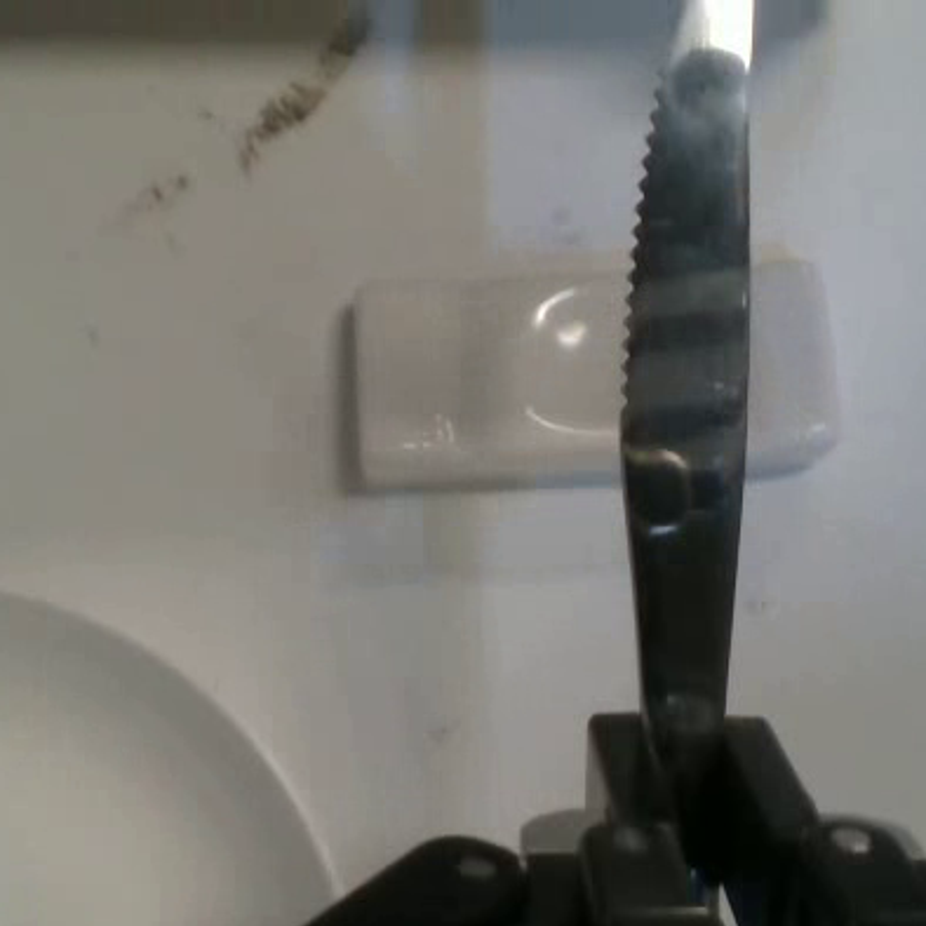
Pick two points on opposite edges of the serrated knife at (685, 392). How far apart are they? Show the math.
True size ≈ 1.4 cm
Edge pixels: (624, 390), (746, 394)
Apparent size = √((746 − 624)² + (394 − 390)²) = 122 px
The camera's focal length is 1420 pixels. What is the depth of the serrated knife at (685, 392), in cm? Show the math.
Depth = focal length × true size ÷ apparent size = 1420 × 1.4 ÷ 122 = 16.3 cm
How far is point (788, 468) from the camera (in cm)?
31.5
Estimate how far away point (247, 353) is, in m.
0.318
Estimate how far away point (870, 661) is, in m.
0.318
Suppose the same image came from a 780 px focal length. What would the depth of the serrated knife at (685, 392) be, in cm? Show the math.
Depth = focal length × true size ÷ apparent size = 780 × 1.4 ÷ 122 = 9.0 cm
